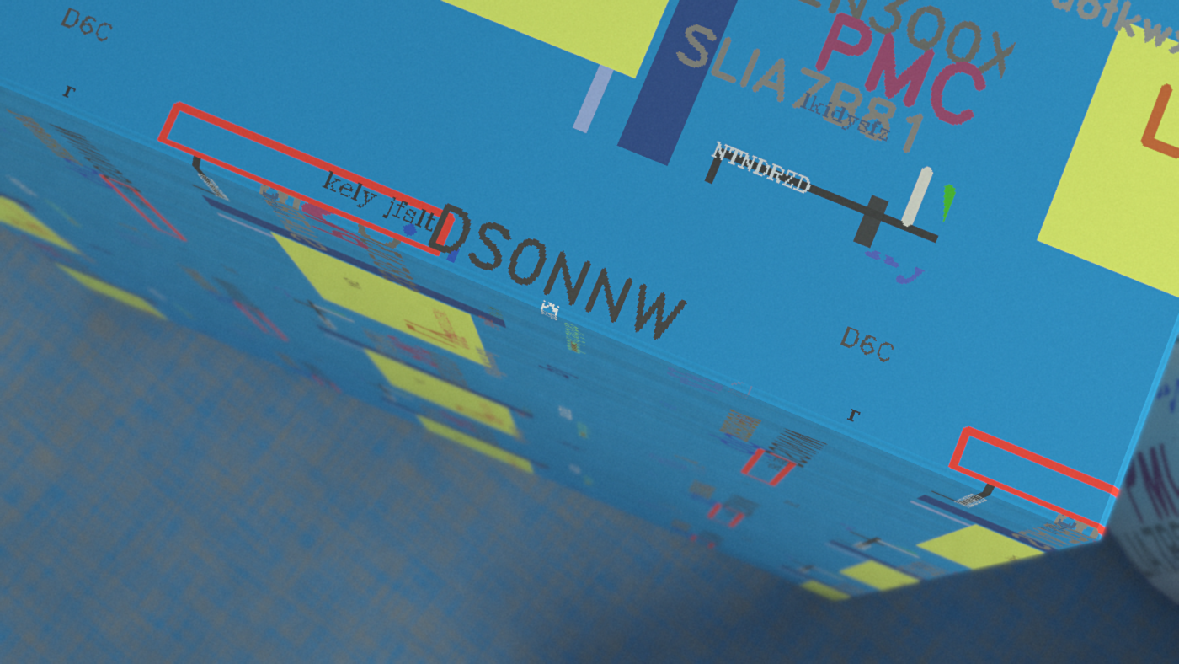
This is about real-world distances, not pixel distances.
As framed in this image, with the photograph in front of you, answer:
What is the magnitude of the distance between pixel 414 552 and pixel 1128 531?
140 mm

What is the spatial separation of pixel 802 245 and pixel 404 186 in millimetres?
38

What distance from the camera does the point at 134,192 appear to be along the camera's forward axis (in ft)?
0.736

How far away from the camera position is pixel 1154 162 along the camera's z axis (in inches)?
7.29

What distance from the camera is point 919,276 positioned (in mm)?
184

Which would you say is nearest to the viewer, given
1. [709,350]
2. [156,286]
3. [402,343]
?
[709,350]

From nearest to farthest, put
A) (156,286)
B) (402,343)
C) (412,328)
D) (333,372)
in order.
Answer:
(412,328)
(402,343)
(156,286)
(333,372)

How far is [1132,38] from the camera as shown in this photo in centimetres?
18.7

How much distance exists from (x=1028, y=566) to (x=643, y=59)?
231 mm

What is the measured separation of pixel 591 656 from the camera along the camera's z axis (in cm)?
38.8

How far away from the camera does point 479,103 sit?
0.187 meters

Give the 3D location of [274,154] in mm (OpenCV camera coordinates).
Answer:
(-30, -17, 186)

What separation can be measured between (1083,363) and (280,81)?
0.081 m

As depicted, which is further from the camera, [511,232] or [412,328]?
[412,328]

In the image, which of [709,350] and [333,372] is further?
[333,372]

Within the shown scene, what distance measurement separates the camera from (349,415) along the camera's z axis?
39.6 centimetres

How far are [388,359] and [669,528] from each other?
11.2 cm

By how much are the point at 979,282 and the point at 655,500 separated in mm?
159

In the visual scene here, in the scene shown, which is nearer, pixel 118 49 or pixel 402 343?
pixel 118 49

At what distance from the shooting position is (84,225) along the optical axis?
0.930 ft

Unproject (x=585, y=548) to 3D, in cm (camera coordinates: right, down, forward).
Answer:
(-0.1, 4.4, 39.1)

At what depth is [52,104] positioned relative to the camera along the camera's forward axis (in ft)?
0.616

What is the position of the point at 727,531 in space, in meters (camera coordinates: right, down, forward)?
(0.024, 0.035, 0.336)
